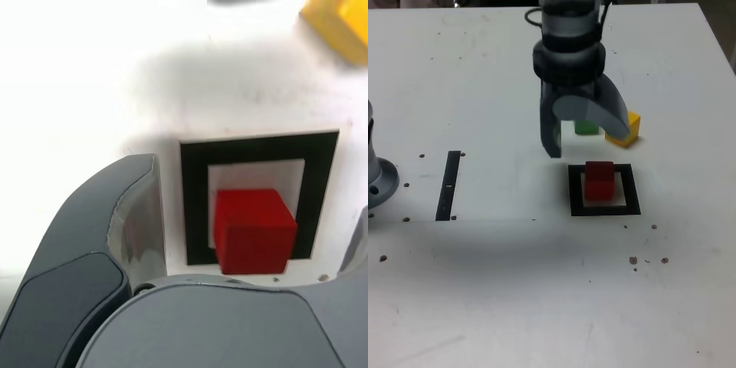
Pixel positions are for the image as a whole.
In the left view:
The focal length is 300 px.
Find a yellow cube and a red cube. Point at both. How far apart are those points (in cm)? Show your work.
Yellow cube: at (360, 28), depth ≈ 11.8 cm
Red cube: at (254, 230), depth ≈ 17.1 cm
Gap in the image plane ≈ 9.2 cm
Depth gap = 17.1 - 11.8 = 5.3 cm
Distance = sqrt(gap in the image plane^2 + depth gap^2) = sqrt(9.2^2 + 5.3^2) = 10.6 cm
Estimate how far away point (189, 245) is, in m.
0.23
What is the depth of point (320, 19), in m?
0.14
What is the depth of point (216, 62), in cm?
16.2
